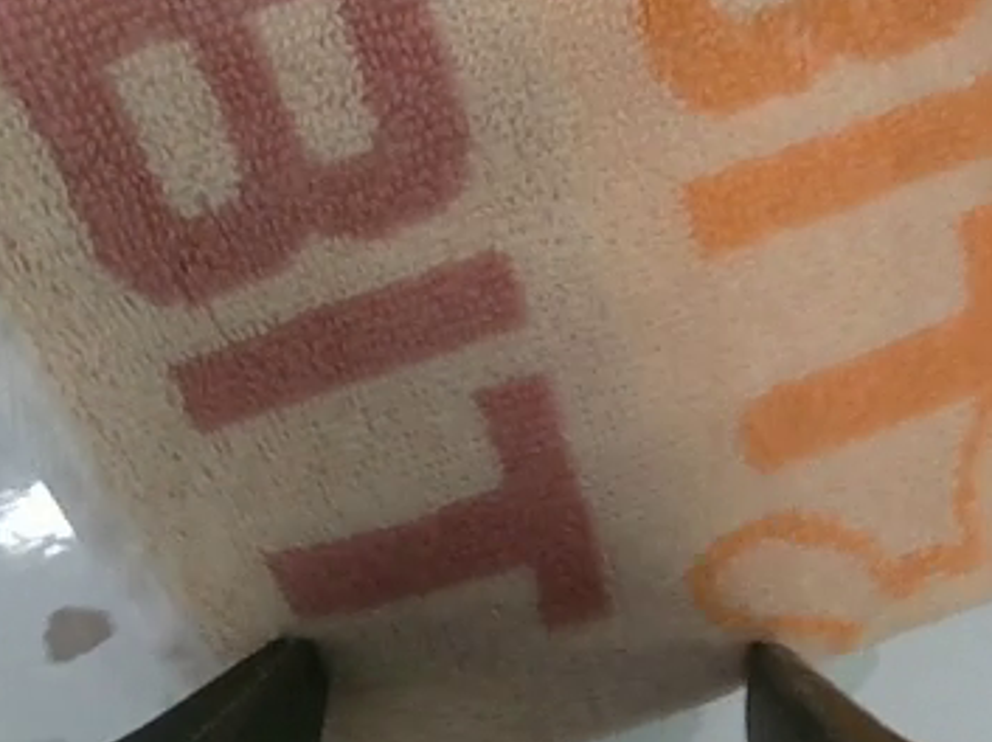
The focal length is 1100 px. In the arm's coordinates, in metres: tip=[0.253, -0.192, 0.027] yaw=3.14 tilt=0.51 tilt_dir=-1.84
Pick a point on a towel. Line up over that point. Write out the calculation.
Towel: at (555, 251)
Going straight down, the gripper lands at: (521, 636)
Offset right in the image ≈ 0.004 m
Offset up in the image ≈ 0.054 m
Image right, in the arm's axes = (cos(yaw), sin(yaw)) = (cos(3.14), sin(3.14)) = (-1.000, 0.002)
Image up, in the arm's axes = (-sin(yaw), cos(yaw)) = (-0.002, -1.000)
Move = offset right × image right + offset up × image up = 0.004 × (-1.000, 0.002) + 0.054 × (-0.002, -1.000) = (-0.004, -0.054) m
New position = tip + move = (0.253, -0.192) + (-0.004, -0.054) = (0.249, -0.246) m
Distance to move = √((-0.004)² + (-0.054)²) = 0.054 m
Lined up before moving (within 0.02 m)? 0.054 ≥ 0.02, so no
